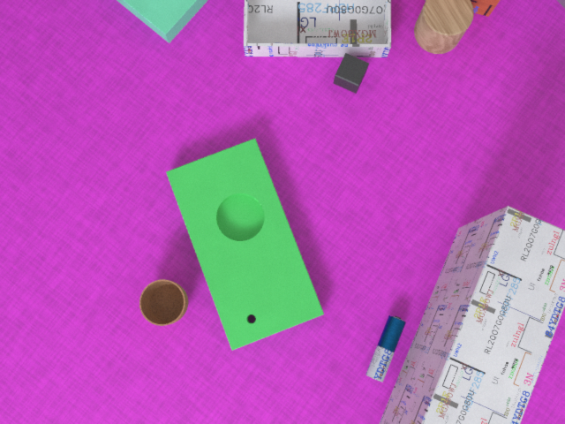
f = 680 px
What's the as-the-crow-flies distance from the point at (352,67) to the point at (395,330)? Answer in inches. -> 8.3
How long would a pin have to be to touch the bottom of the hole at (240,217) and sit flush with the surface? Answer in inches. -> 0.4
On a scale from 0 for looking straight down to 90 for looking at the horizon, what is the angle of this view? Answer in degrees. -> 8
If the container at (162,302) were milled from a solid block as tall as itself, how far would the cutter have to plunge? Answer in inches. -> 1.1
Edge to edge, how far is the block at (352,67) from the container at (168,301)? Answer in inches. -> 8.2
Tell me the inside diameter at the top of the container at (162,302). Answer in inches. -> 1.3
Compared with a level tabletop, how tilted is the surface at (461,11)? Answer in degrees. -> 0
